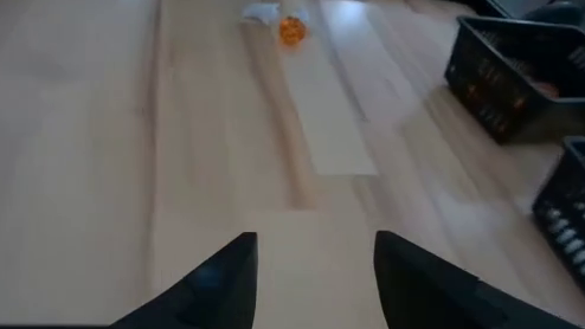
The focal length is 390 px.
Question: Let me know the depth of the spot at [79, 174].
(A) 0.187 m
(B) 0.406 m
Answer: (A)

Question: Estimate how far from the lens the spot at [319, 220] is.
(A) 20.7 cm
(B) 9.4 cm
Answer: (A)

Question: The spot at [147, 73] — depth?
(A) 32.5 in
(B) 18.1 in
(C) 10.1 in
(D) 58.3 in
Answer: (C)

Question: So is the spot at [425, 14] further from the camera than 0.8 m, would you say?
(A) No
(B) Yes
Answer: (A)

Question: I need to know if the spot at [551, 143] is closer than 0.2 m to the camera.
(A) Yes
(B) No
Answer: (B)

